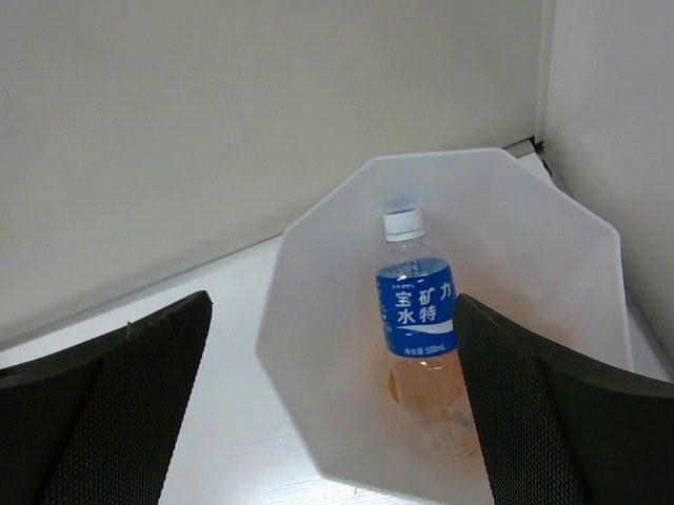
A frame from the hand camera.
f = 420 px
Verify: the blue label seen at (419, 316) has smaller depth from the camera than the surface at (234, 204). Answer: Yes
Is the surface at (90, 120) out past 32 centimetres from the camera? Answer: Yes
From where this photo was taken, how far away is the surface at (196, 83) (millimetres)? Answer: 421 millimetres
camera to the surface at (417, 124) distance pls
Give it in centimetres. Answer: 54.1 centimetres
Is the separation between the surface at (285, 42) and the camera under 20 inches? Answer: Yes
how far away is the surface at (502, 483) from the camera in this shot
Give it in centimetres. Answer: 10.1 centimetres
